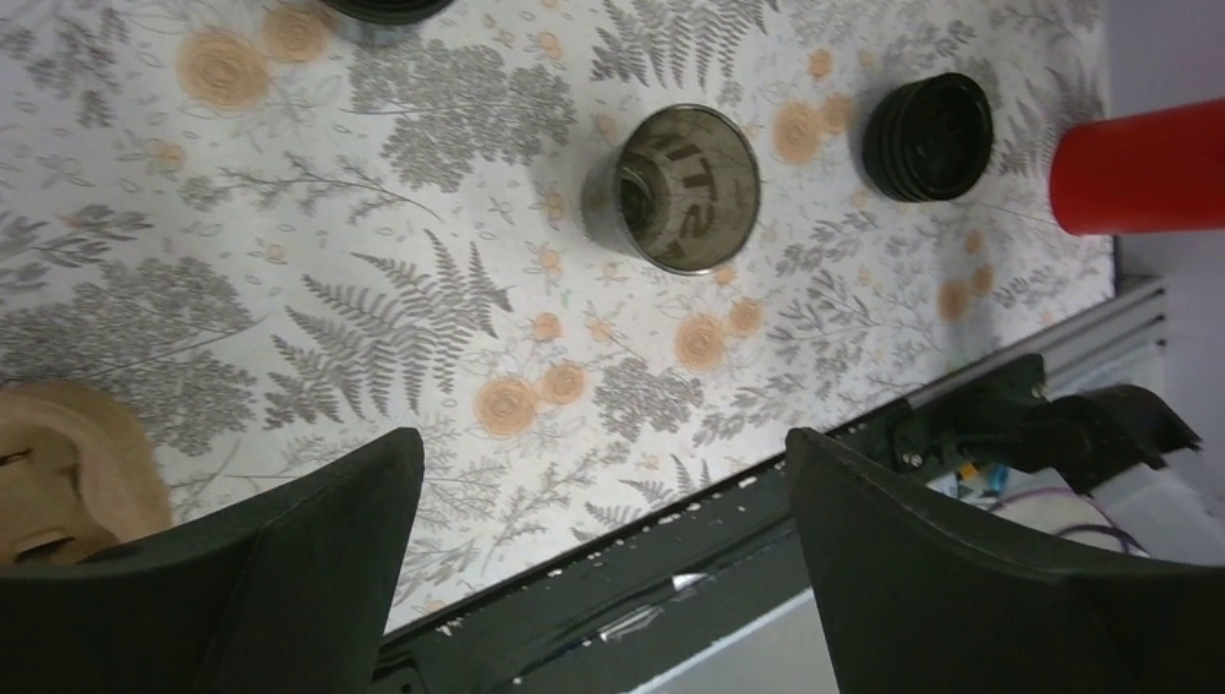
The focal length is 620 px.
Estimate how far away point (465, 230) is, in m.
0.377
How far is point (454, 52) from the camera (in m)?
0.361
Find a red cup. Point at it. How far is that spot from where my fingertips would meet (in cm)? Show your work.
Where the fingertips would meet: at (606, 432), depth ≈ 14.9 cm
Red cup: at (1137, 169), depth ≈ 51.9 cm
Forward = object depth - fingertip depth = 51.9 - 14.9 = 37.0 cm
Right of the fingertips ≈ 44.3 cm
Down from the fingertips ≈ -17.4 cm
Total distance = sqrt(forward^2 + right^2 + down^2) = sqrt(37.0^2 + 44.3^2 + (-17.4)^2) = 60.3 cm
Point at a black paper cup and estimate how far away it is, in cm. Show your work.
Location: (929, 136)
Opposite edges: (863, 157), (992, 125)
Apparent size = sqrt((992 - 863)^2 + (157 - 125)^2) = 133 px
Real size ≈ 9.7 cm
Distance = focal length * real size / apparent size = 620 * 9.7 / 133 = 45.2 cm
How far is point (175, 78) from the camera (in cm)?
31.1
